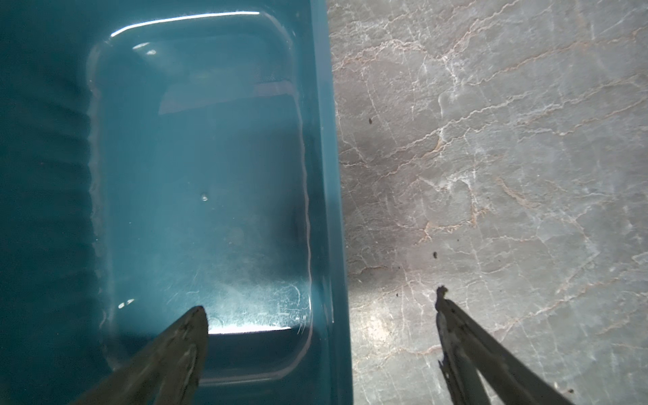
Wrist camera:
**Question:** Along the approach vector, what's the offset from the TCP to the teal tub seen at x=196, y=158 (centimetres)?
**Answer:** Around 8.0cm forward.

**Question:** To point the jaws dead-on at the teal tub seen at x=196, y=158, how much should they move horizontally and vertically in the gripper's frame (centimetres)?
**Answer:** 8.2cm left and 4.3cm up, then it's aligned.

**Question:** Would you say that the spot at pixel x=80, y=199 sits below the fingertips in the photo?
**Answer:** No.

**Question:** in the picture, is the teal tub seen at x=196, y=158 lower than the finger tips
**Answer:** No.

